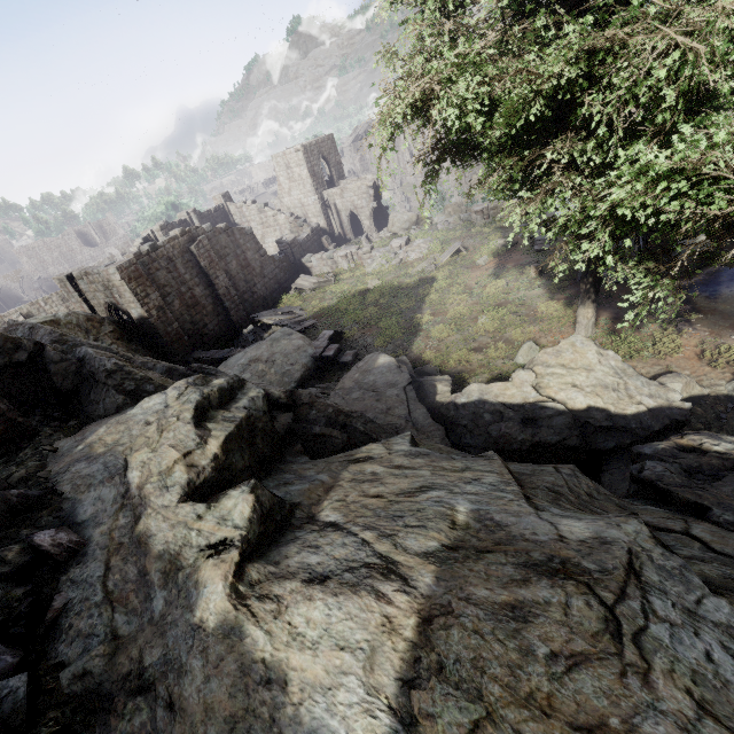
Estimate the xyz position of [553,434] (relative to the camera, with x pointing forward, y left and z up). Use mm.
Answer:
(8430, -4281, -1541)

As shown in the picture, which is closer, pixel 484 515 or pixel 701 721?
pixel 701 721

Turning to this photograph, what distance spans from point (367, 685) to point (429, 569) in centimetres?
81

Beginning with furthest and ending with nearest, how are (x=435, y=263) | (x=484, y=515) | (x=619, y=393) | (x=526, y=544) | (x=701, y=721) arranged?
(x=435, y=263)
(x=619, y=393)
(x=484, y=515)
(x=526, y=544)
(x=701, y=721)

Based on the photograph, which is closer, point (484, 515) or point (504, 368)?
point (484, 515)

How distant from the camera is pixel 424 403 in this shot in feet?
37.3

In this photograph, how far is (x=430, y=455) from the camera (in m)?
4.74

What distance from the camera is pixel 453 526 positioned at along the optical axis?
317 centimetres

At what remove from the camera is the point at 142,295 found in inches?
781

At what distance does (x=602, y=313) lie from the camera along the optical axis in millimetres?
13750

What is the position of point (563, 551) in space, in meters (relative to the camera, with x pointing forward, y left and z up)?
(2.65, -1.42, -1.33)

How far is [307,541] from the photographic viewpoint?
3.42 m

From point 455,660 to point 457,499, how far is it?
58.9 inches

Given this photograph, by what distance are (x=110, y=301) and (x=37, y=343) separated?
15709 mm

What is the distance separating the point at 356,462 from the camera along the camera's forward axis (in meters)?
5.07

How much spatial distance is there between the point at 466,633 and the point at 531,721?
0.47 meters

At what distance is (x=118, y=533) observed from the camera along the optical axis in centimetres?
387

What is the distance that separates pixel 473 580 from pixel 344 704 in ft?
3.49

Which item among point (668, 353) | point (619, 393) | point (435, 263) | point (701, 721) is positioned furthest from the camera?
point (435, 263)

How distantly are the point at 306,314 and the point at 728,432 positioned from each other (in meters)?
21.0

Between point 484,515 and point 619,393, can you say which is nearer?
point 484,515

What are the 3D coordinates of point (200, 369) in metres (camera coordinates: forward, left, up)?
(9.10, 4.14, -0.07)

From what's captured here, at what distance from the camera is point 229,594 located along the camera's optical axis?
9.45 ft
